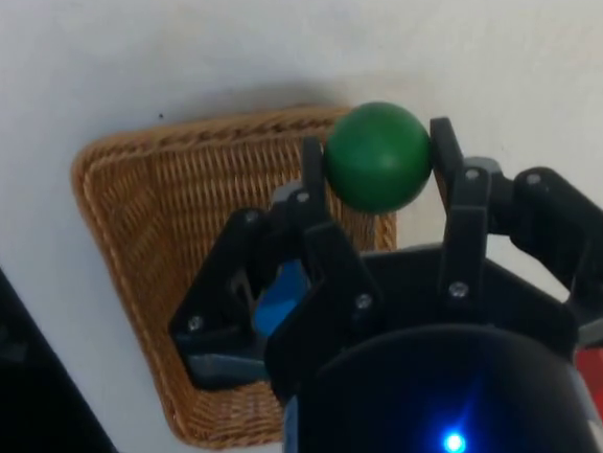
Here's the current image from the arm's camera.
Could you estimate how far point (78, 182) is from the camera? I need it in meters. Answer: I'd estimate 0.381 m.
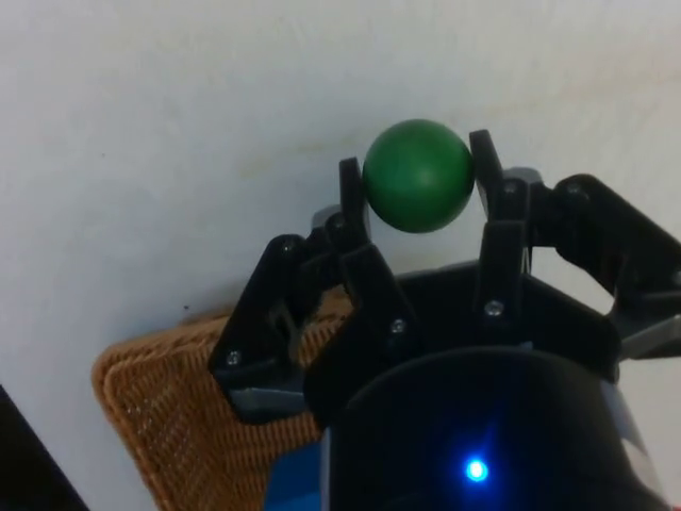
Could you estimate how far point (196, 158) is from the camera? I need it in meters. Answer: I'd estimate 0.388 m.
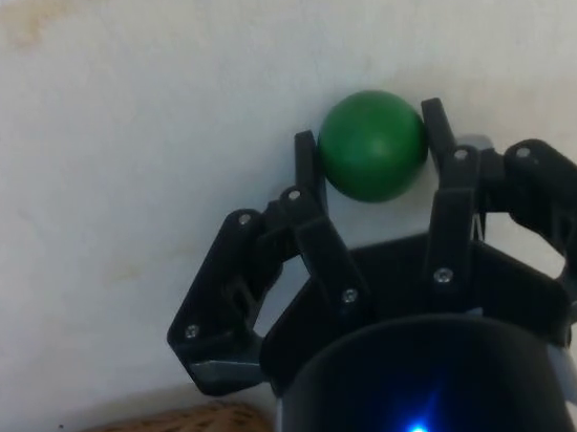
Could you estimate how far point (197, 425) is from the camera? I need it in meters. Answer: I'd estimate 0.323 m.
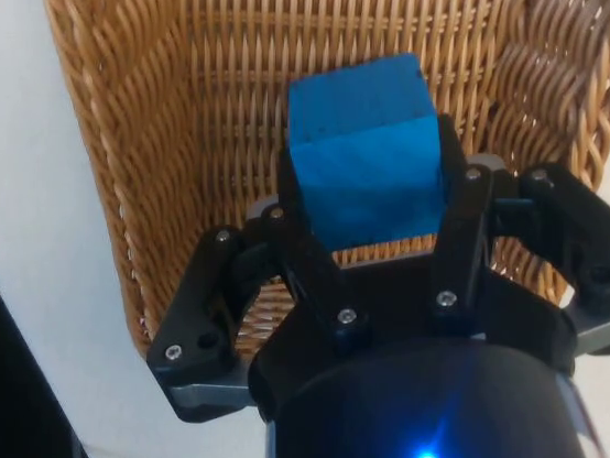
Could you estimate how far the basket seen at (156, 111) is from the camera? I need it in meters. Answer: I'd estimate 0.267 m.
